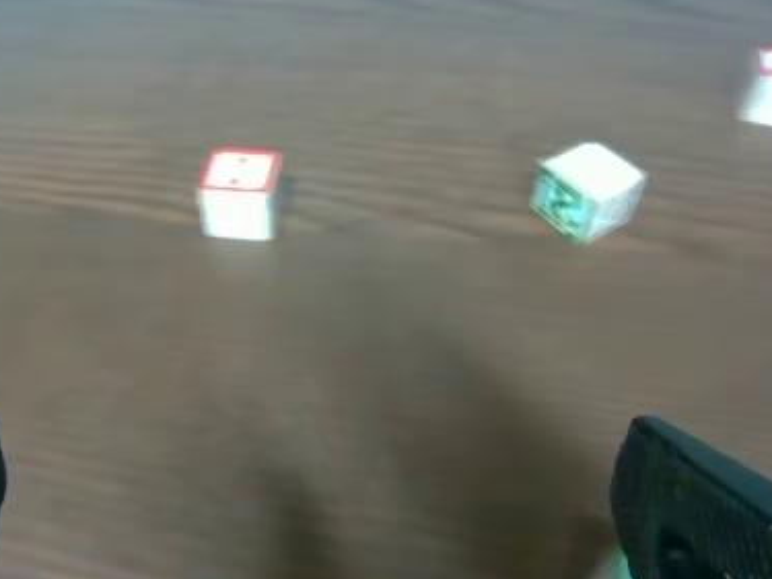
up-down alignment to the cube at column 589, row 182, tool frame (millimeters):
45 down
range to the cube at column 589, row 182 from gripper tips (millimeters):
240
